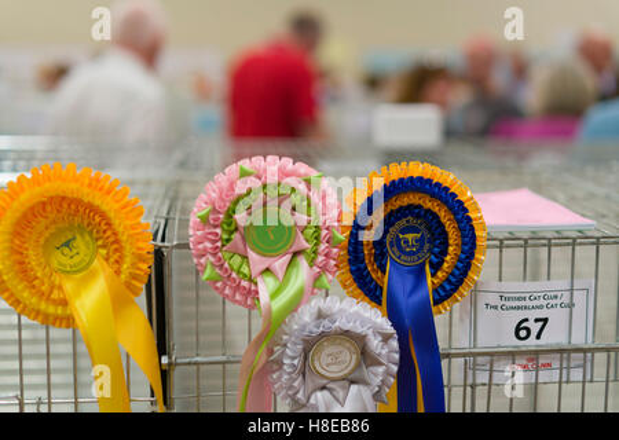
**Question:** What would you say the width of the white rosette located at column 362, row 363 is? A rough figure will do.
**Answer:** 0.13 m

**Question:** What would you say the width of the white number card located at column 528, row 325 is? A rough figure will do.
**Answer:** 0.14 m

**Question:** What would you say the width of the pink rosette located at column 259, row 266 is? A rough figure will do.
**Answer:** 0.15 m

